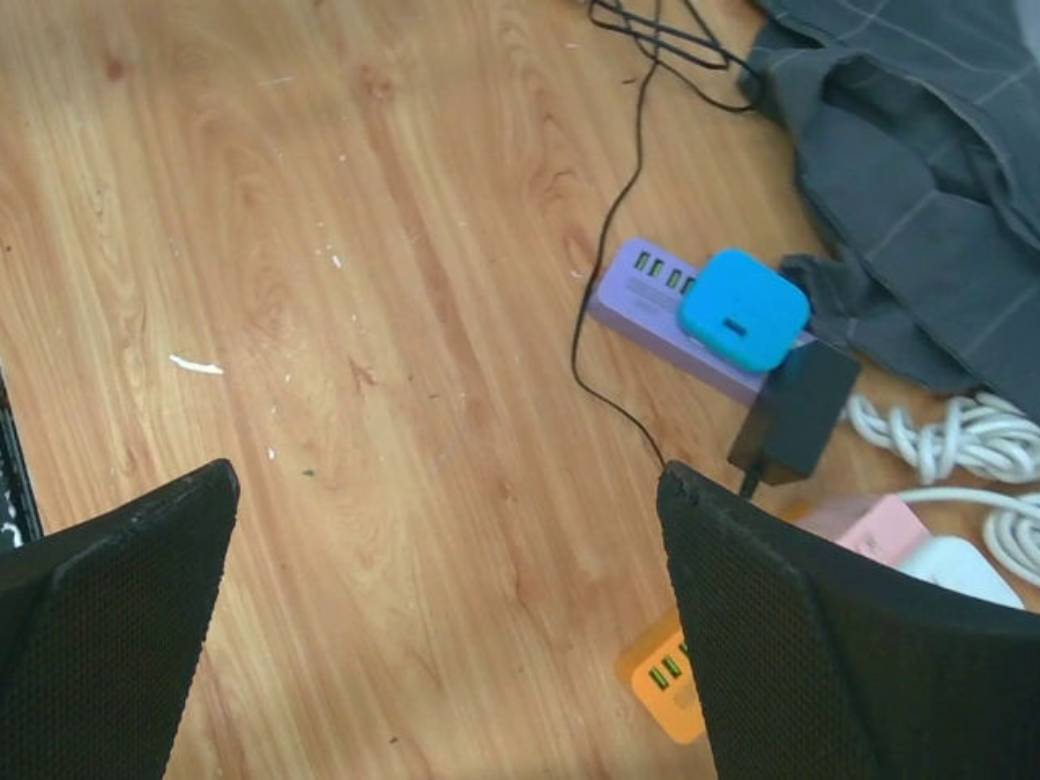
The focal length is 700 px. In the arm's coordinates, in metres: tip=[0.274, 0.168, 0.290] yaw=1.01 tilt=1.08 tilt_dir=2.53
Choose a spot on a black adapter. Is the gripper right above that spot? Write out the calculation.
Black adapter: at (797, 408)
Where the gripper would land: (420, 512)
Offset right in the picture ≈ 0.193 m
Offset up in the picture ≈ 0.052 m
Picture right, in the arm's axes = (cos(yaw), sin(yaw)) = (cos(1.01), sin(1.01)) = (0.532, 0.847)
Picture up, in the arm's axes = (-sin(yaw), cos(yaw)) = (-0.847, 0.532)
Move = offset right * picture right + offset up * picture up = 0.193 * (0.532, 0.847) + 0.052 * (-0.847, 0.532) = (0.059, 0.191) m
Goal = tip + move = (0.274, 0.168) + (0.059, 0.191) = (0.333, 0.359) m
Length of the move = sqrt(0.059^2 + 0.191^2) = 0.200 m
Lined up (within 0.02 m)? 0.200 >= 0.02, so no
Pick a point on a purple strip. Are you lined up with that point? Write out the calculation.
Purple strip: at (650, 296)
Where the gripper would land: (420, 512)
Offset right in the picture ≈ 0.133 m
Offset up in the picture ≈ 0.126 m
Picture right, in the arm's axes = (cos(yaw), sin(yaw)) = (cos(1.01), sin(1.01)) = (0.532, 0.847)
Picture up, in the arm's axes = (-sin(yaw), cos(yaw)) = (-0.847, 0.532)
Move = offset right * picture right + offset up * picture up = 0.133 * (0.532, 0.847) + 0.126 * (-0.847, 0.532) = (-0.036, 0.180) m
Goal = tip + move = (0.274, 0.168) + (-0.036, 0.180) = (0.238, 0.348) m
Length of the move = sqrt((-0.036)^2 + 0.180^2) = 0.184 m
Lined up (within 0.02 m)? 0.184 >= 0.02, so no
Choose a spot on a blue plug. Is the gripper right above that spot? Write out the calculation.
Blue plug: at (741, 309)
Where the gripper would land: (420, 512)
Offset right in the picture ≈ 0.180 m
Offset up in the picture ≈ 0.113 m
Picture right, in the arm's axes = (cos(yaw), sin(yaw)) = (cos(1.01), sin(1.01)) = (0.532, 0.847)
Picture up, in the arm's axes = (-sin(yaw), cos(yaw)) = (-0.847, 0.532)
Move = offset right * picture right + offset up * picture up = 0.180 * (0.532, 0.847) + 0.113 * (-0.847, 0.532) = (0.000, 0.213) m
Goal = tip + move = (0.274, 0.168) + (0.000, 0.213) = (0.274, 0.381) m
Length of the move = sqrt(0.000^2 + 0.213^2) = 0.213 m
Lined up (within 0.02 m)? 0.213 >= 0.02, so no
